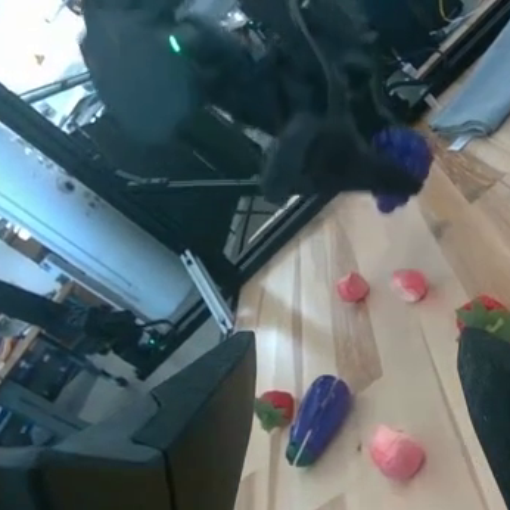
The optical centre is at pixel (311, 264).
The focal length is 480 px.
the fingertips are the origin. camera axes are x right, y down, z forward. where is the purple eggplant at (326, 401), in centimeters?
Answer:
(0.0, 8.7, 26.2)
